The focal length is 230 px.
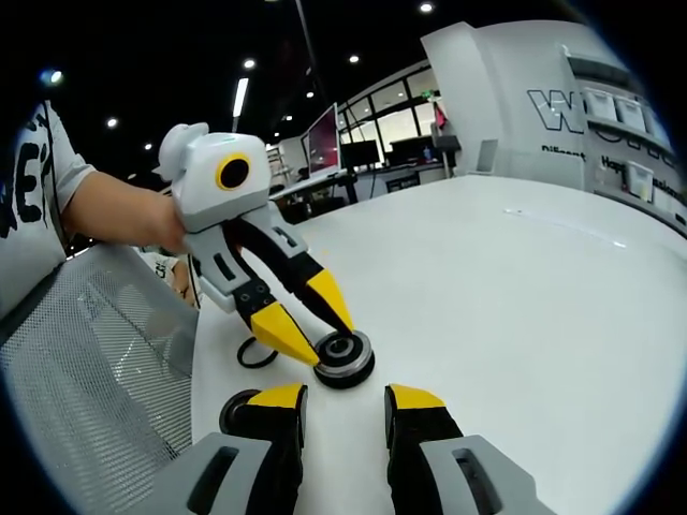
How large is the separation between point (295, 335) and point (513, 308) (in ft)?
0.581

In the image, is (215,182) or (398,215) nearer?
(215,182)

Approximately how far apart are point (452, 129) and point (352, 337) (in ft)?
8.364

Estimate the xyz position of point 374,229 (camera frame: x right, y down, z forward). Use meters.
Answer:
(0.054, -0.084, 0.428)

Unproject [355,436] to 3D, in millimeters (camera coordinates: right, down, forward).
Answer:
(6, 93, 105)

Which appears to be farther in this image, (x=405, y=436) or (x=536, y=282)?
(x=536, y=282)

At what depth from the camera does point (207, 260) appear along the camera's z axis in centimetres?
13.5

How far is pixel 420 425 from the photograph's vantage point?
0.064 m

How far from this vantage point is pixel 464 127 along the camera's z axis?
5.626ft

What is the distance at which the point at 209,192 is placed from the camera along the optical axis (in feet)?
0.417

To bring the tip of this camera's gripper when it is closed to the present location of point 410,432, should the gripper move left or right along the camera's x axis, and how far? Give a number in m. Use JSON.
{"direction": "right", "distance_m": 0.018}

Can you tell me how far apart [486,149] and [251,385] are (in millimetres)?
2347

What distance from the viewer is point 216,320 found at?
0.255m

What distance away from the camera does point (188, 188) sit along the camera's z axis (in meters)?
0.115

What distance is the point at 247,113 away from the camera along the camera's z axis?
9.606ft

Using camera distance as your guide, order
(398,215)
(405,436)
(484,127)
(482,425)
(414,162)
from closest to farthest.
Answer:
(405,436), (482,425), (398,215), (484,127), (414,162)

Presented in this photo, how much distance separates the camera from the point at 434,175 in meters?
2.076

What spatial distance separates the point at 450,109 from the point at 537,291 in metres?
2.514

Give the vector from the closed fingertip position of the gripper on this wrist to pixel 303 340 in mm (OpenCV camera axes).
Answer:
(-30, -21, 5)

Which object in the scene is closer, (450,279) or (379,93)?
(450,279)

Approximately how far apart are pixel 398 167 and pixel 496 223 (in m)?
1.855

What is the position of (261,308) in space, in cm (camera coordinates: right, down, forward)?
(-5.2, 2.2, 13.1)

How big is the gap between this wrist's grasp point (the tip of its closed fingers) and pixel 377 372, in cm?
2.6

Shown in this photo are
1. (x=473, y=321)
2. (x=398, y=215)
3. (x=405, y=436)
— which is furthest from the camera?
(x=398, y=215)

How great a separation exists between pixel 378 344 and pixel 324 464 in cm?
9.8

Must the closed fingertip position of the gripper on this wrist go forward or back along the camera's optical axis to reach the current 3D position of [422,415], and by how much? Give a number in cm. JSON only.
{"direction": "back", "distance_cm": 5.6}

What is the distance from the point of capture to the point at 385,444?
3.79 inches
